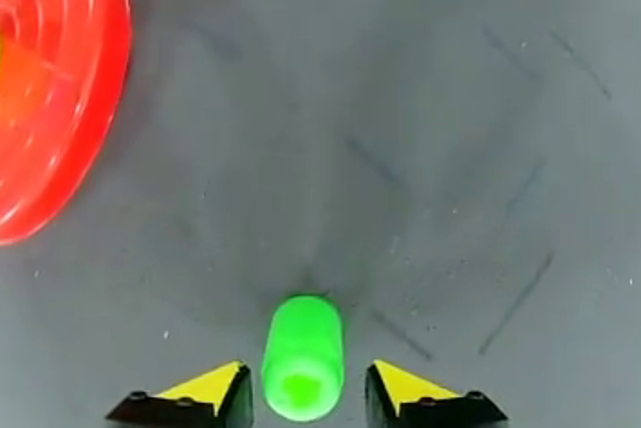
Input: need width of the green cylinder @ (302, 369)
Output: Approx. 0.023 meters
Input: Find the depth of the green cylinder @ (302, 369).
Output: Approx. 0.103 meters
